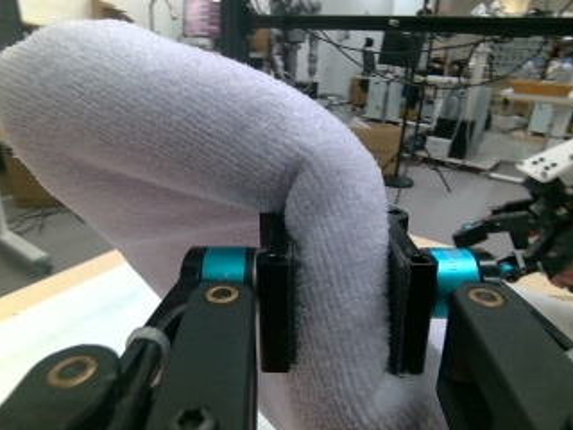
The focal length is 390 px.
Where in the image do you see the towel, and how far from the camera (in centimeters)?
[183,151], 8.3 centimeters

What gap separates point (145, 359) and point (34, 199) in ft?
8.130

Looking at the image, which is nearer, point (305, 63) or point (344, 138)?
point (344, 138)

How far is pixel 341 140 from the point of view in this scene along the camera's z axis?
86 millimetres

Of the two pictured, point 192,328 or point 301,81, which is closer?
point 192,328

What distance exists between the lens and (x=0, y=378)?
0.322 m

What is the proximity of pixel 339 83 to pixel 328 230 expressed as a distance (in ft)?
15.684

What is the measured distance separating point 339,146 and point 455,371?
0.051m

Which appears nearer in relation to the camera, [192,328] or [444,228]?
[192,328]

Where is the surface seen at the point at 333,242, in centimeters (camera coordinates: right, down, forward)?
(1.0, 0.6, 8.0)

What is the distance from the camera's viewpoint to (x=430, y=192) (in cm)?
278.1

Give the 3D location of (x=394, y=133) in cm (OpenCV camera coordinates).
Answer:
(81.3, -61.1, 289.7)

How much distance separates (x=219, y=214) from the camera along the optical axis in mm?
99

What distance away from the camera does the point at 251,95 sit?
8.3cm

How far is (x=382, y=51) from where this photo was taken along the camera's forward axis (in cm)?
333.1

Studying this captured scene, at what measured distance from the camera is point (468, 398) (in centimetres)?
7.0

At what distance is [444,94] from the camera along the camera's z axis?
3.382 metres
